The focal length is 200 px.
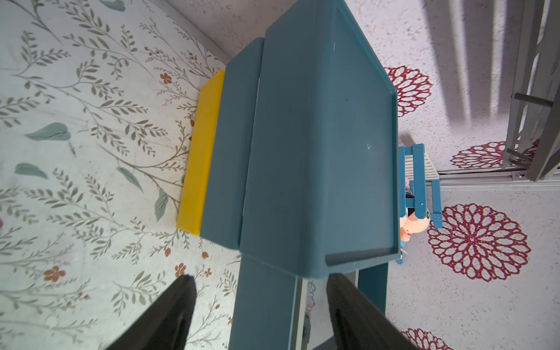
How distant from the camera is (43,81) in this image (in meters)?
0.20

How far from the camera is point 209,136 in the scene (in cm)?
24.0

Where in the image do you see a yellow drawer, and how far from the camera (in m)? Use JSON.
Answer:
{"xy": [200, 151], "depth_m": 0.250}

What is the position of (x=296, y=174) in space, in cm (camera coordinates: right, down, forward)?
(2.0, 0.1, 13.3)

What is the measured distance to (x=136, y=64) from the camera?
25.0cm

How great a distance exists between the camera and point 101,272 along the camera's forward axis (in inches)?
8.51

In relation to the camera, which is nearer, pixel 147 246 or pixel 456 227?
pixel 147 246

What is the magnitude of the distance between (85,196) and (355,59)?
307mm

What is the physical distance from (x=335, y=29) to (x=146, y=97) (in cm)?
23.4

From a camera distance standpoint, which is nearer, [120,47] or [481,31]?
[120,47]

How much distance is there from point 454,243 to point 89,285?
0.92 m

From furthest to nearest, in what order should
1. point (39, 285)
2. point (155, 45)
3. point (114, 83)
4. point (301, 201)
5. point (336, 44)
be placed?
1. point (155, 45)
2. point (114, 83)
3. point (39, 285)
4. point (336, 44)
5. point (301, 201)

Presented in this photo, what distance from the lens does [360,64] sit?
0.618 feet

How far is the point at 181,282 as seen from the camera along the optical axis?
87 millimetres

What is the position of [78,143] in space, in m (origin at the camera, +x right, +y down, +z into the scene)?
(-0.202, -0.031, 0.210)

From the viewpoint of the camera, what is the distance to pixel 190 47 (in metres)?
0.30

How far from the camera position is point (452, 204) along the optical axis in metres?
0.68

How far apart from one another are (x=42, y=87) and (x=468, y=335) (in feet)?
3.37
